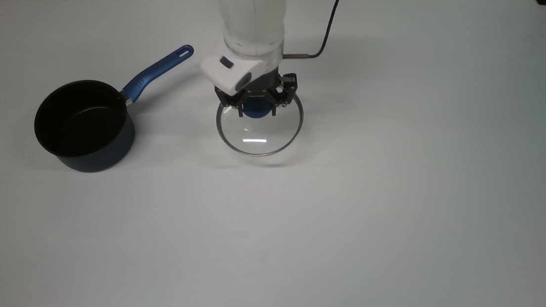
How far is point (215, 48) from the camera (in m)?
0.623
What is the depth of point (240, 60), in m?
0.612
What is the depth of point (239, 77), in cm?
61.0
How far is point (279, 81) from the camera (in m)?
0.728
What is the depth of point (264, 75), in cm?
66.2
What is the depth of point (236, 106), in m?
0.781
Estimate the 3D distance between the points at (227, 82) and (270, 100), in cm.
16.2
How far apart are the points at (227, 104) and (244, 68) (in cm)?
17.3
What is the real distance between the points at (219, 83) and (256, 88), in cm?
8.9
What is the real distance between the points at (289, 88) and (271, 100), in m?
0.043
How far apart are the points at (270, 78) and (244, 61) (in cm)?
7.6
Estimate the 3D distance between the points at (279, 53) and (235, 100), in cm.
17.5
